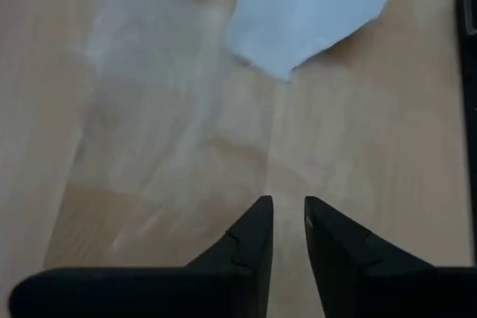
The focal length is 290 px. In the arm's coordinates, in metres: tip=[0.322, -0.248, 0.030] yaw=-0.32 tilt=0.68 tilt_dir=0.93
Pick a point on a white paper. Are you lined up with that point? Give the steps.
White paper: at (282, 30)
Where the gripper would land if lowered straight down: (272, 218)
Gap right in the picture ≈ 0.004 m
Gap up in the picture ≈ 0.102 m
Picture right, in the arm's axes = (cos(yaw), sin(yaw)) = (cos(-0.32), sin(-0.32)) = (0.949, -0.315)
Picture up, in the arm's axes = (-sin(yaw), cos(yaw)) = (0.315, 0.949)
Move = gap right × picture right + gap up × picture up = 0.004 × (0.949, -0.315) + 0.102 × (0.315, 0.949) = (0.036, 0.096) m
New position = tip + move = (0.322, -0.248) + (0.036, 0.096) = (0.358, -0.152) m
Length of the move = √(0.036² + 0.096²) = 0.103 m
Lined up (within 0.02 m)? 0.103 ≥ 0.02, so no
